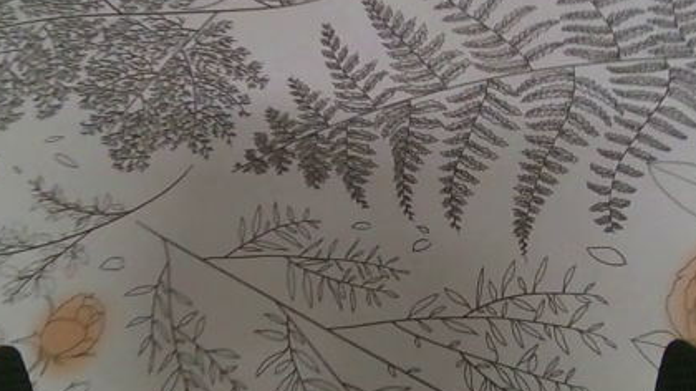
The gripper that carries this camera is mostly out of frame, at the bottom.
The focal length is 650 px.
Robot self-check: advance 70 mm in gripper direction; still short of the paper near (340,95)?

Yes.

